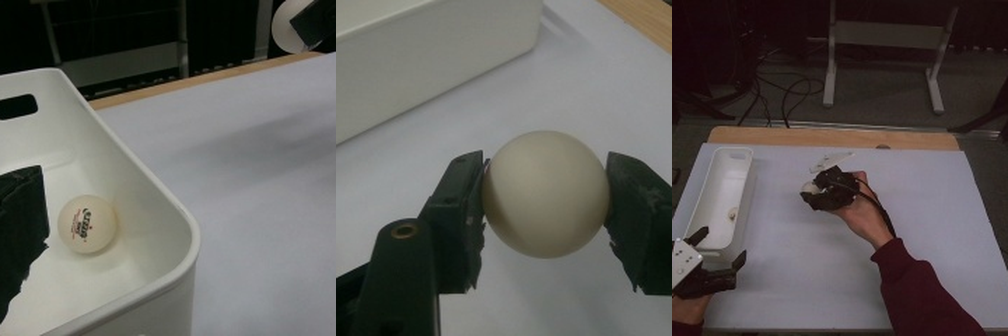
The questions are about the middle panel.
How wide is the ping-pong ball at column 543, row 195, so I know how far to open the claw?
3.7 centimeters
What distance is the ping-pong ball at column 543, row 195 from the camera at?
8.9 centimeters
